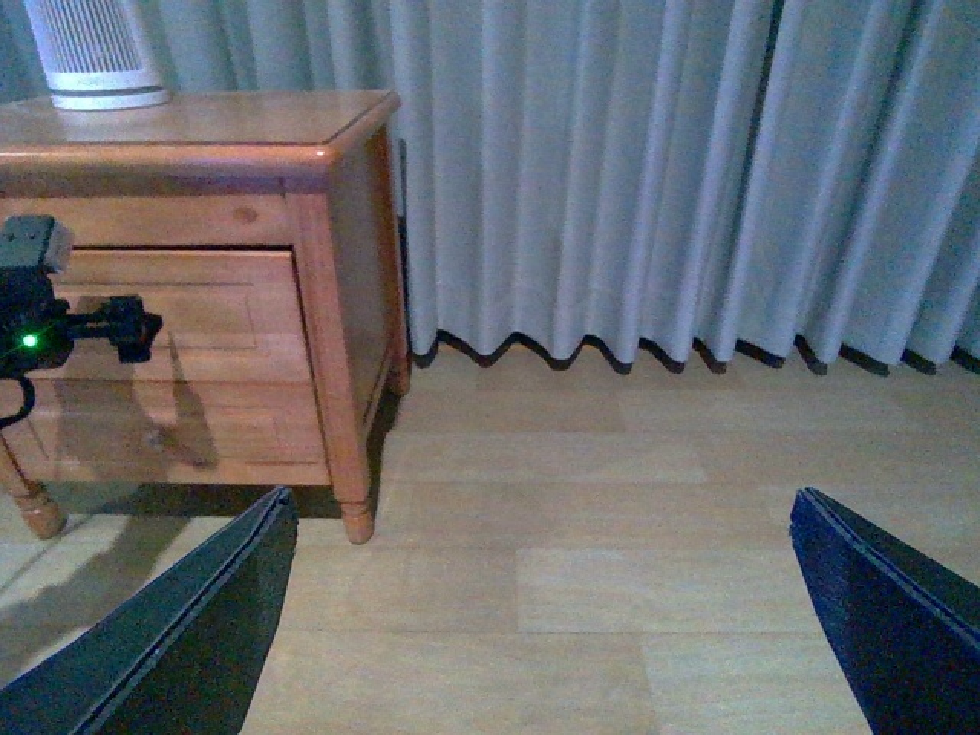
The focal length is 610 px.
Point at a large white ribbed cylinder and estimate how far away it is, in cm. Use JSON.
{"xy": [94, 54], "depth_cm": 68.1}
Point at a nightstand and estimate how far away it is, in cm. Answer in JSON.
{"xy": [331, 228], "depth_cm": 56.3}
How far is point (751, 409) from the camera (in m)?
1.099
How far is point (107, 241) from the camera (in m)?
0.562
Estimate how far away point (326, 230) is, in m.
0.559
